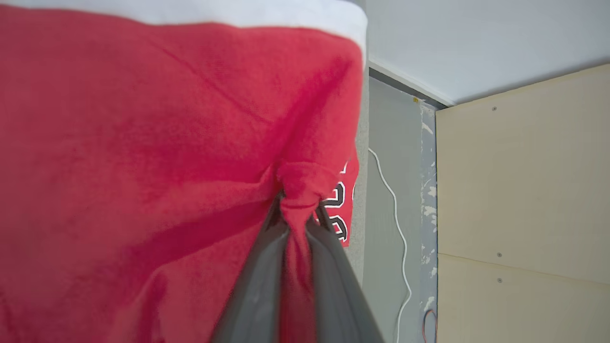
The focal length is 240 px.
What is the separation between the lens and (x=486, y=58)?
62.7 centimetres

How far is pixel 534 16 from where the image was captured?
482mm

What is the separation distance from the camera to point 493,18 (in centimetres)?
49.9

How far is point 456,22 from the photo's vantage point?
0.51m

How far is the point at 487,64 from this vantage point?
64.5 centimetres

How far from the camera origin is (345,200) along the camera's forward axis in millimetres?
218

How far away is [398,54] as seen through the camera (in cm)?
62.6

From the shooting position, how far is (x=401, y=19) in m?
0.51

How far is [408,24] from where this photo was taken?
52.4 centimetres
